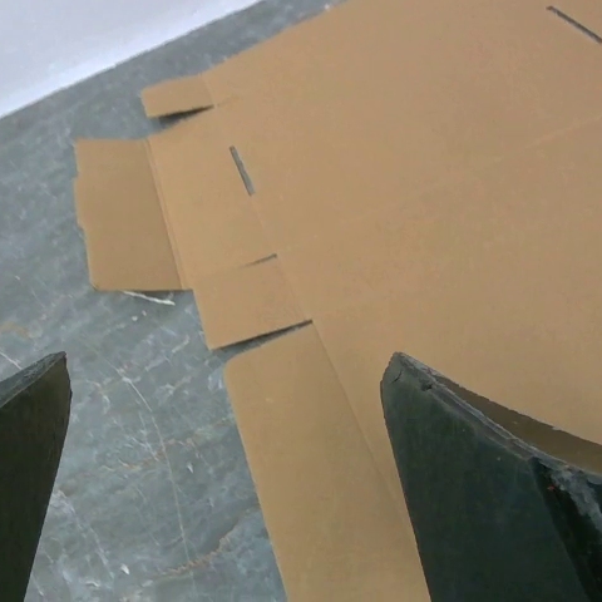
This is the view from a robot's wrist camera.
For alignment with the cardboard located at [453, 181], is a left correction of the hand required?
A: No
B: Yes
A: No
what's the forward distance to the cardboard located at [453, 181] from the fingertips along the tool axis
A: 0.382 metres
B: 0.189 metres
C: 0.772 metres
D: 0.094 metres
B: 0.189 metres
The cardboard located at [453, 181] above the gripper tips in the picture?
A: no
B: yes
B: yes
